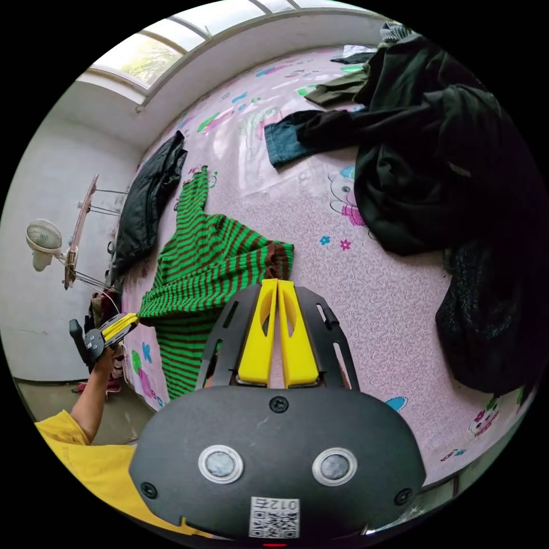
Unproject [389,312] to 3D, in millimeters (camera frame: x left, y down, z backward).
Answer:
(-139, 40, -164)

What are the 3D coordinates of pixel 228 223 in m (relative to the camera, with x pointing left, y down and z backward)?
(0.085, -0.102, -0.272)

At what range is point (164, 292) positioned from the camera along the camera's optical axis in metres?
0.304

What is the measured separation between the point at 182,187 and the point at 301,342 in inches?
22.04

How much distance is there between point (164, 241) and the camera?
1.339ft

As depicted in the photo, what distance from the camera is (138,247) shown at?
37.3cm

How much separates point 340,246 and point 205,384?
0.199 meters

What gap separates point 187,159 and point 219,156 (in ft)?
0.721

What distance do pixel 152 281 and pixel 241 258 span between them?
39.0 cm

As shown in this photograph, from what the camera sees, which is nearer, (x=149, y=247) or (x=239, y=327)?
(x=239, y=327)

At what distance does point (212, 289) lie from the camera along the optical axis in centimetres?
24.8

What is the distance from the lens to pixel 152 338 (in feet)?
1.319

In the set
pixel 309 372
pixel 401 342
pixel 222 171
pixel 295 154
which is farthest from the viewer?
pixel 222 171

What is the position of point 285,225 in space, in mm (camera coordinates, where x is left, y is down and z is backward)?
(-14, -83, -237)

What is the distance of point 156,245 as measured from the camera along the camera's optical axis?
0.430 metres

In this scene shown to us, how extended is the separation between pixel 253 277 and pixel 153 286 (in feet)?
1.233

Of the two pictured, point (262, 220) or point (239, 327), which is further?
point (262, 220)

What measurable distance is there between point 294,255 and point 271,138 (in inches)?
10.62

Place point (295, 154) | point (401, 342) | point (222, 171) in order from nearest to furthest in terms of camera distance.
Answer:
1. point (401, 342)
2. point (295, 154)
3. point (222, 171)

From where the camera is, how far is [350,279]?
185mm

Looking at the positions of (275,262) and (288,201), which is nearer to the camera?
(275,262)

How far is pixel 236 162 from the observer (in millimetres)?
311

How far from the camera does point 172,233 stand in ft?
1.280
